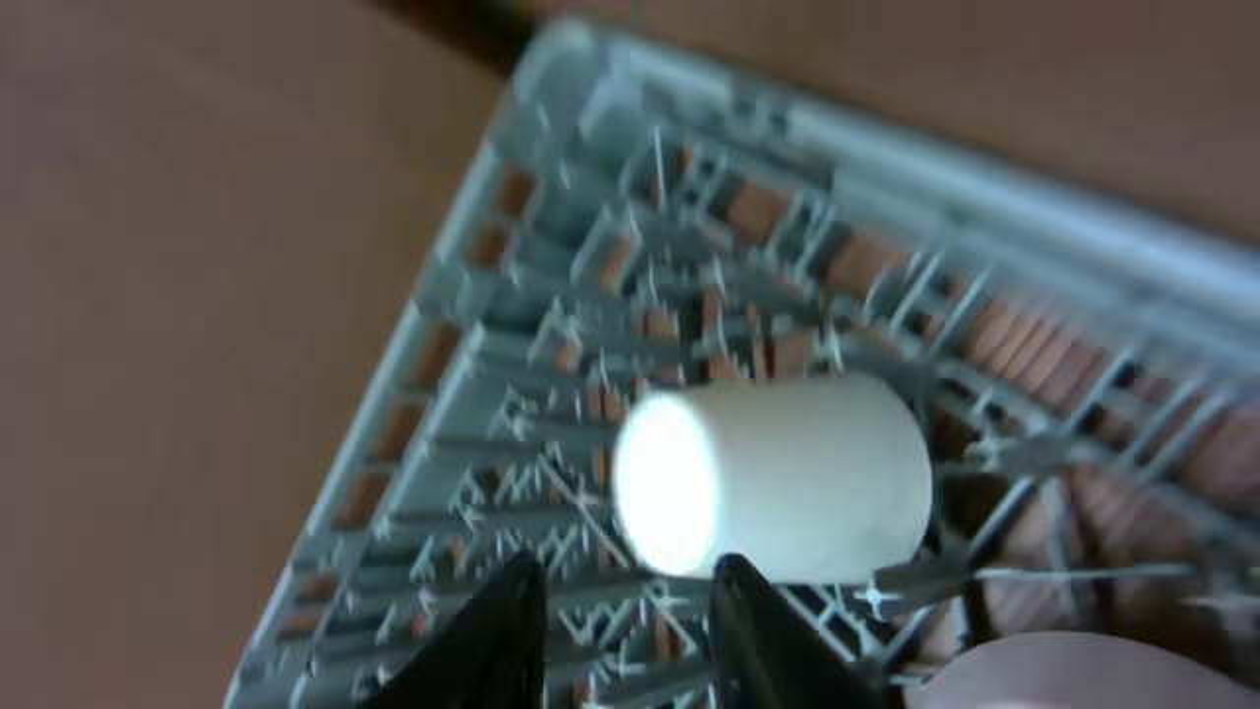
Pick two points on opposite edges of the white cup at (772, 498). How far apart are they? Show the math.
Physical size ≈ 6.1 cm
Endpoints: (765, 380), (778, 581)
Size in the image = √((778 − 765)² + (581 − 380)²) = 201 px
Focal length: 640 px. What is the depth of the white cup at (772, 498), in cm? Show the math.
Distance = focal length × physical size / size in the image = 640 × 6.1 / 201 = 19.4 cm
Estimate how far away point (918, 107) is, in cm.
19.4
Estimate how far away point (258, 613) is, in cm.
48.0
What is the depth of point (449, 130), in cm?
38.2
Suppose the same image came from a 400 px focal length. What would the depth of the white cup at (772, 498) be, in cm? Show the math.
Distance = focal length × physical size / size in the image = 400 × 6.1 / 201 = 12.1 cm
